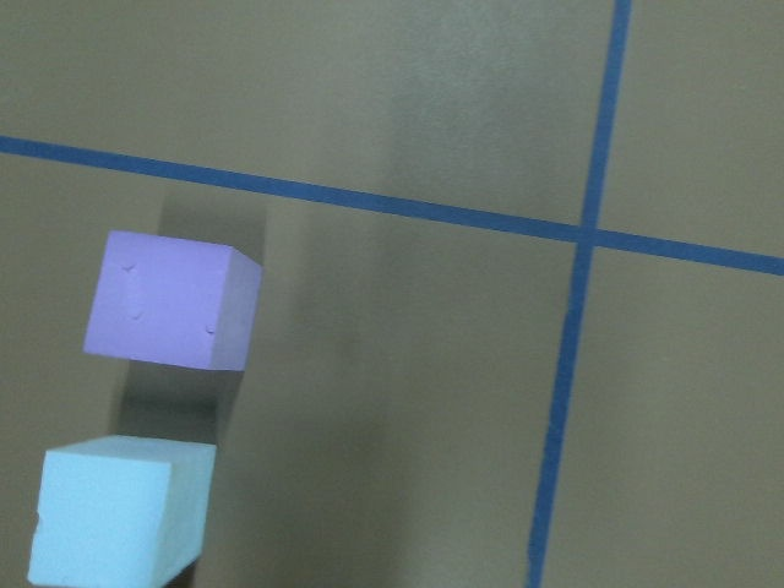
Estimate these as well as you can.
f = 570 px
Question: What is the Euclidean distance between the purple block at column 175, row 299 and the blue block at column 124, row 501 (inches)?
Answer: Around 3.7 in, point to point.

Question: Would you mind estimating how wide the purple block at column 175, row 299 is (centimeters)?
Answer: Roughly 8.3 cm.

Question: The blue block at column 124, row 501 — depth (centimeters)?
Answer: Around 24.8 cm.

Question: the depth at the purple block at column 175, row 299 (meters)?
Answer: 0.276 m, roughly.

